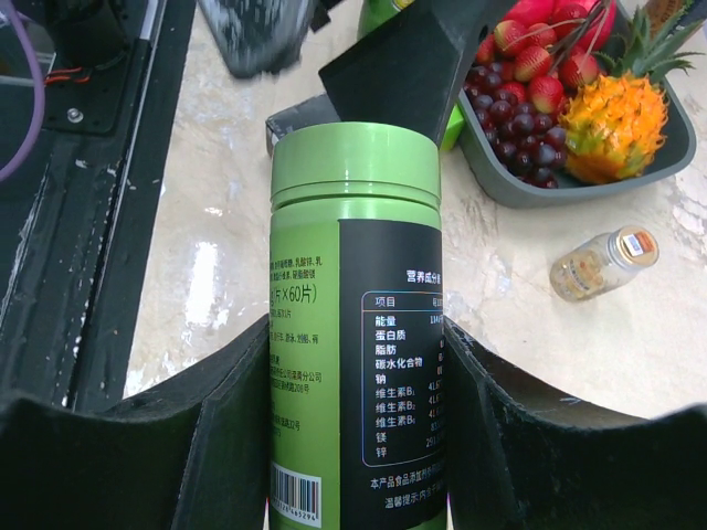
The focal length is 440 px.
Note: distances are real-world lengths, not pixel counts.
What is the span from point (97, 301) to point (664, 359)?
21.48 inches

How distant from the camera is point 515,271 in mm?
445

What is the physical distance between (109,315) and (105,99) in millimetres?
222

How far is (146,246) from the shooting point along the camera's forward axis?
15.75 inches

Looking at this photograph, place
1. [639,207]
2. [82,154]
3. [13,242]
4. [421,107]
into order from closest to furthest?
1. [421,107]
2. [13,242]
3. [82,154]
4. [639,207]

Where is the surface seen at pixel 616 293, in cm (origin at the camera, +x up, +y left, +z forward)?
(-2.3, -26.8, 45.4)

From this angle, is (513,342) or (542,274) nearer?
(513,342)

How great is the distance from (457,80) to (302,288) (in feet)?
0.335

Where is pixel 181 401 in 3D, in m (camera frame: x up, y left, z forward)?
(-0.023, 0.032, 0.076)

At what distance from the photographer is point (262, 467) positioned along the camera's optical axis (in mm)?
113

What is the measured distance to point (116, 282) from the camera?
15.14 inches

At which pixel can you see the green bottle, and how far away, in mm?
(354, 277), 101 mm

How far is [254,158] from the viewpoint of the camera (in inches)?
17.48

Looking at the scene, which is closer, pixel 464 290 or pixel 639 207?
pixel 464 290

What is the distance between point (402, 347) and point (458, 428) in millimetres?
25

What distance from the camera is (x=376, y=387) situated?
3.89 inches

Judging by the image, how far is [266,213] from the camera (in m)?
0.426

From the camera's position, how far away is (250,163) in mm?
441
